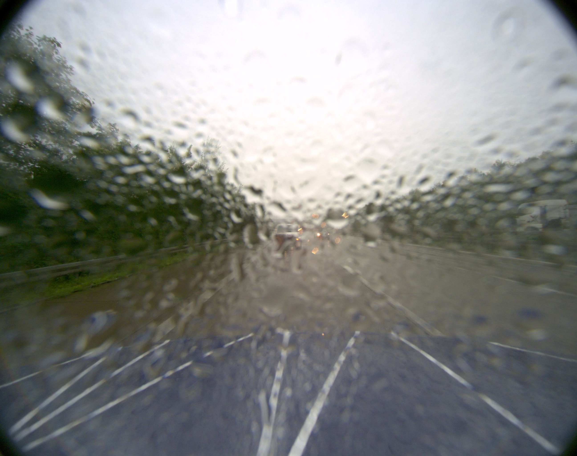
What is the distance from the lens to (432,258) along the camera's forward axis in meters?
9.13

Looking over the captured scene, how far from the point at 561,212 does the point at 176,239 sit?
32798mm

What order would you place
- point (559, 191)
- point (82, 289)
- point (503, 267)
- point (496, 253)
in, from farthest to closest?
point (559, 191) → point (496, 253) → point (503, 267) → point (82, 289)

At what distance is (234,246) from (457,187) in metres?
54.6

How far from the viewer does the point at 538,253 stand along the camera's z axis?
28.6 feet

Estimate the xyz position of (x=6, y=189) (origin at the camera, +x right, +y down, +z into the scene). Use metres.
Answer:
(-11.97, -1.71, 8.57)

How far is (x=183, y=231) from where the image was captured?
64.9ft

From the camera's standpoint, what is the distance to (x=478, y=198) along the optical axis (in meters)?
40.6

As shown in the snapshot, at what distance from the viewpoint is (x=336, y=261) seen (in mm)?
9158

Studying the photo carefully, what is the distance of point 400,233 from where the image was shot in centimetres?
2018

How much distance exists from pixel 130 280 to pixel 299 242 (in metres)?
10.2

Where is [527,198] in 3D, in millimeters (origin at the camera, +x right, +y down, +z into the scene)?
(36523, -4859, 31044)

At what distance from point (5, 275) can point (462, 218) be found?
56.8 meters

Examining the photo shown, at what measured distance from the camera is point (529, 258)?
8814mm

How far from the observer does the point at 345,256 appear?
10.3m

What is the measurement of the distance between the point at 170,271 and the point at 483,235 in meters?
17.3

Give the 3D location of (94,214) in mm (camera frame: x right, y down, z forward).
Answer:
(-9988, -830, 10388)

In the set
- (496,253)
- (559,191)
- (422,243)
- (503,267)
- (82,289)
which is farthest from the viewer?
(559,191)

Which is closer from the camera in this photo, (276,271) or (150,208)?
(276,271)

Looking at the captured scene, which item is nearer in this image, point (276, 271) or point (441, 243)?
point (276, 271)

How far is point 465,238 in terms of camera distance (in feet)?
41.3

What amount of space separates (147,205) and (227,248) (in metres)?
6.73
